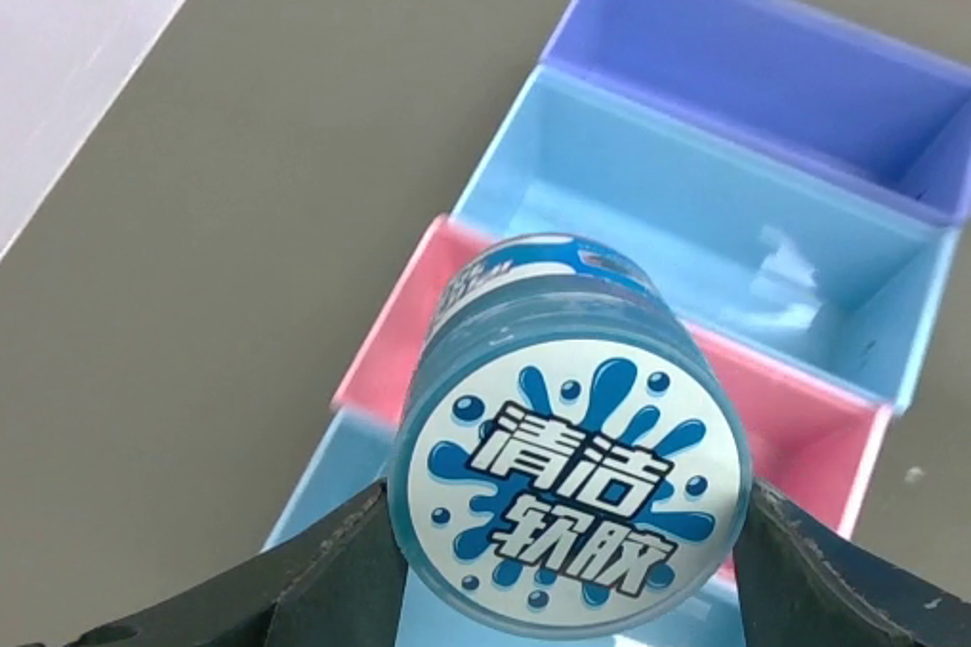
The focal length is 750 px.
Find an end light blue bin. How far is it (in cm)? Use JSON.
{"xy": [790, 266], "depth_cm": 32.7}
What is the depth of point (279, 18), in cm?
36.8
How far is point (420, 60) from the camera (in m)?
0.365
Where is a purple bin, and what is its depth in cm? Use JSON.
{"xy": [846, 104], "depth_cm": 32.7}
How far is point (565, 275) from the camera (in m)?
0.137
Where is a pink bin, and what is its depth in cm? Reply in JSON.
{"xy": [815, 438], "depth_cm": 28.4}
